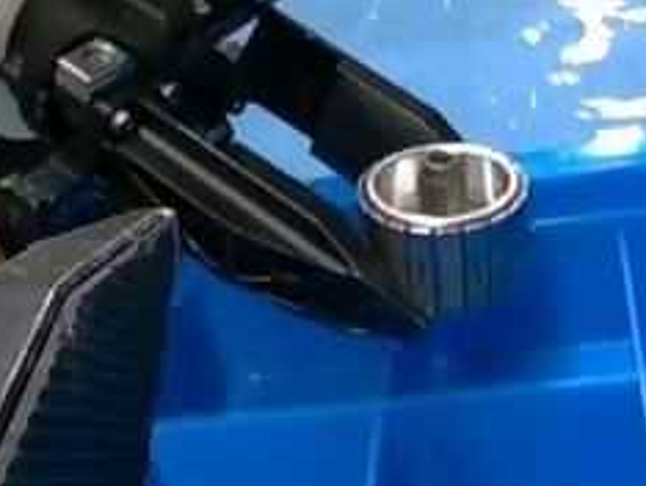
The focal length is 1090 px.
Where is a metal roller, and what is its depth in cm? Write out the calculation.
Location: (462, 186)
Edge pixels: (440, 144), (449, 312)
Apparent span = √((449 - 440)² + (312 - 144)²) = 168 px
True span ≈ 3.6 cm
Depth = focal length · true span / apparent span = 1090 · 3.6 / 168 = 23.4 cm
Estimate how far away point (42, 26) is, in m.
0.22
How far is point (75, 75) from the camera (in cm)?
21.4
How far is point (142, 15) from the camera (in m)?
0.22
